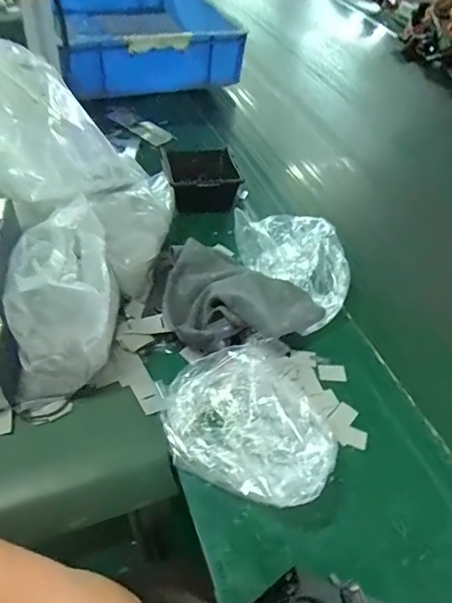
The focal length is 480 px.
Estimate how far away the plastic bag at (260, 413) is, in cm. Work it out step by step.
Endpoints: (164, 429), (331, 431)
Real size: about 17.5 cm
Size in the image = sqrt((331 - 164)^2 + (431 - 429)^2) = 167 px
Distance = focal length * real size / size in the image = 480 * 17.5 / 167 = 50.3 cm
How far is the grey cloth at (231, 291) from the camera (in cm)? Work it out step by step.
Endpoints: (162, 251), (318, 322)
Real size: about 21.6 cm
Size in the image = sqrt((318 - 162)^2 + (322 - 251)^2) = 171 px
Distance = focal length * real size / size in the image = 480 * 21.6 / 171 = 60.6 cm
